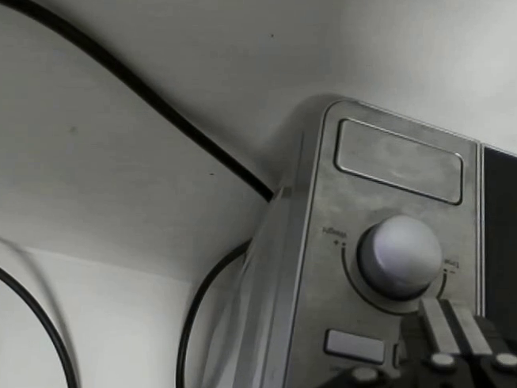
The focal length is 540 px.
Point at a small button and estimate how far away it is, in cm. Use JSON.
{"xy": [355, 346], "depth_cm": 19.4}
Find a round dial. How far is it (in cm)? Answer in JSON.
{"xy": [401, 256], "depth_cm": 20.3}
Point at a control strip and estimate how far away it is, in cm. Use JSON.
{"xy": [333, 290], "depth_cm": 20.1}
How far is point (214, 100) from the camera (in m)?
0.269
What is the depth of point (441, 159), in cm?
24.4
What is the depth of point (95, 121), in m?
0.295
